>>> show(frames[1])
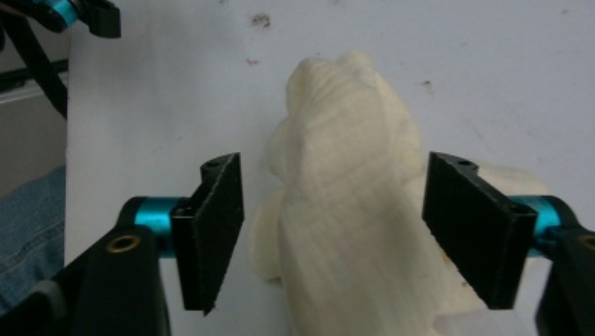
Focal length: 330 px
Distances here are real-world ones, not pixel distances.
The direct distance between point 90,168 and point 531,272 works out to 26.8 cm.
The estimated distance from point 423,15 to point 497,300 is 27.4 cm.
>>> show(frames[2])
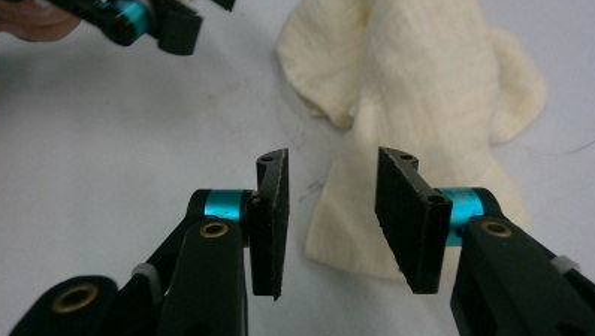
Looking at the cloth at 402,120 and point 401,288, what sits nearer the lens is point 401,288.
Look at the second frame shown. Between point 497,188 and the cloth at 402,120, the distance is 5.1 cm.
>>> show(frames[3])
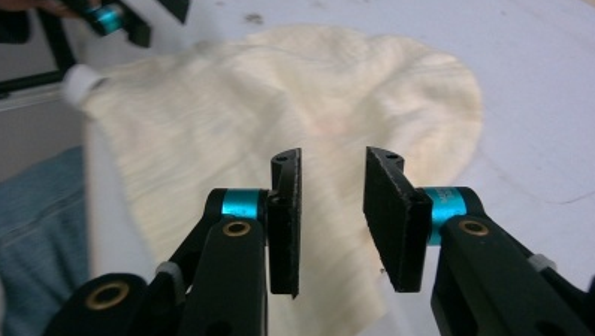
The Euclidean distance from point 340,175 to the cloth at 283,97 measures 7.5 cm.
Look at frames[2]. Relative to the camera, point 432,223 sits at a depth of 6.8 cm.
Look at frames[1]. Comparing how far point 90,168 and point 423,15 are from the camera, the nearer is point 90,168.
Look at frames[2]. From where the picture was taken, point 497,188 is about 14.1 cm away.
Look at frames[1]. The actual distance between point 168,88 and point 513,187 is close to 24.4 cm.
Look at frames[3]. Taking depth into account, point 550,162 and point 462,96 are 7.6 cm apart.
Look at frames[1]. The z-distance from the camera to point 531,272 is 16.3 cm.
